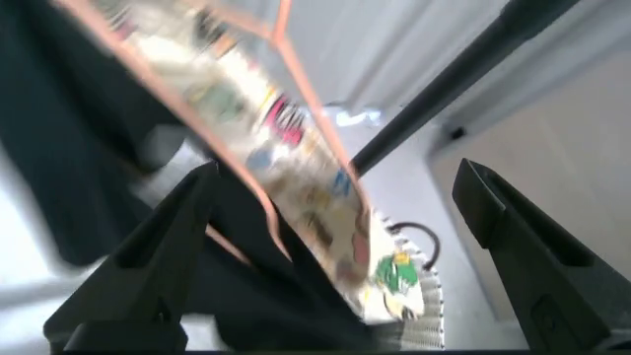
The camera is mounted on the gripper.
> How far is the point at [330, 90] located from the point at [415, 79]? Answer in cm. Leave out the unit.
38.5
> Of the two, the point at [415, 79] and the point at [296, 37], which is closest to the camera?
point at [296, 37]
> Let me know the depth of the point at [577, 118]. Answer in cm. Leave out the unit.
105.2
> Less than 200 centimetres from the camera: is that where the point at [387, 64] is?
Yep
